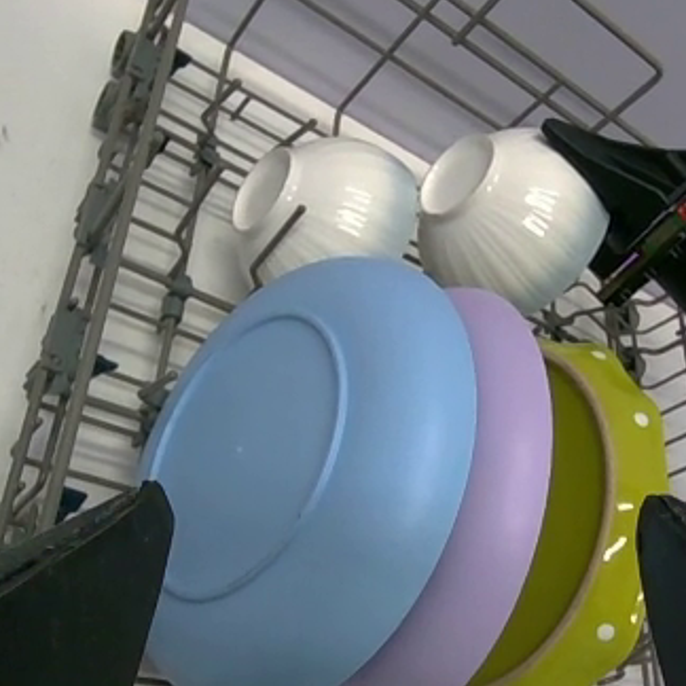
Suppose the lens faces south horizontally: is the white bowl at (513, 225) more to the west or east of the image centre? Answer in JSON.
=> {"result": "west"}
Would pulling the white bowl at (513, 225) to the left bring it closer to the centre of the photo? Answer in JSON.
=> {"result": "yes"}
